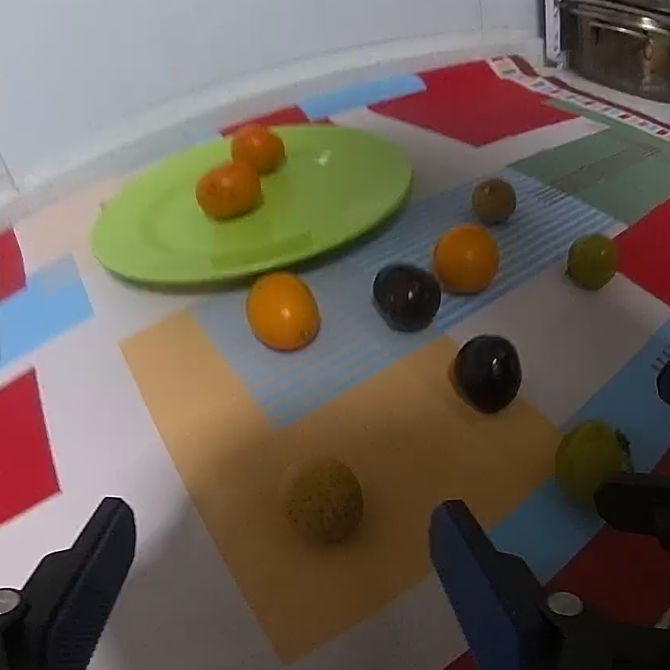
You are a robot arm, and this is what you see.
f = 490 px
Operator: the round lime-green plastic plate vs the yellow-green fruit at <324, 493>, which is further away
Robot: The round lime-green plastic plate
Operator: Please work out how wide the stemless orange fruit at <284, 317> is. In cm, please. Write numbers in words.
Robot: Three centimetres
